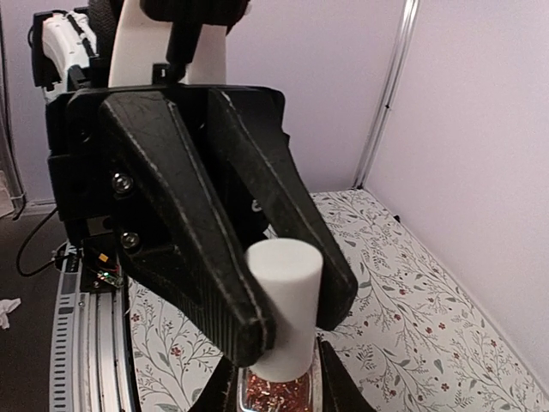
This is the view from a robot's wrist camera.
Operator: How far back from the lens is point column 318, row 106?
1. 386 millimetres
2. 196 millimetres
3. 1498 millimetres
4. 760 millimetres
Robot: 4. 760 millimetres
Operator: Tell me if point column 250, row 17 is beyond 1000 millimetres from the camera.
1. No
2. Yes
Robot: 1. No
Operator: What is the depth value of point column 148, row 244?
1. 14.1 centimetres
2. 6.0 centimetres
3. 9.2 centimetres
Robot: 3. 9.2 centimetres
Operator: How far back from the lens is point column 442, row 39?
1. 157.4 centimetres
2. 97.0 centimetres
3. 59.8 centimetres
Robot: 3. 59.8 centimetres
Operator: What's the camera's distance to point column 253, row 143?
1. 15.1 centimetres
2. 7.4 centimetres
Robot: 2. 7.4 centimetres
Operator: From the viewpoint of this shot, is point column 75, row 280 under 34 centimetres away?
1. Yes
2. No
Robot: 2. No
